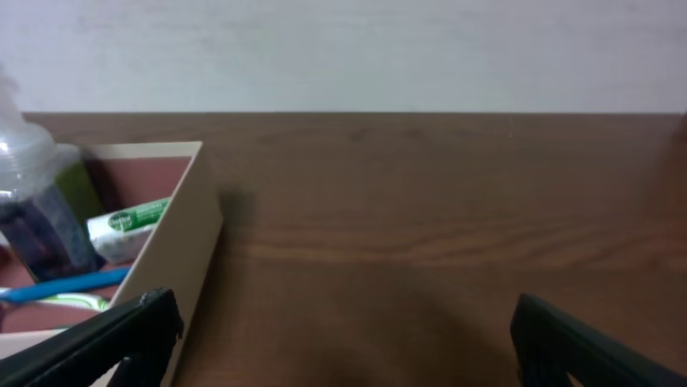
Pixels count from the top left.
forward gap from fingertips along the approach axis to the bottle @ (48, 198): 0.152 m
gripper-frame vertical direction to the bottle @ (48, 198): Down
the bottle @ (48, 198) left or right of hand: Left
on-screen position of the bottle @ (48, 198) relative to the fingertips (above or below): Above
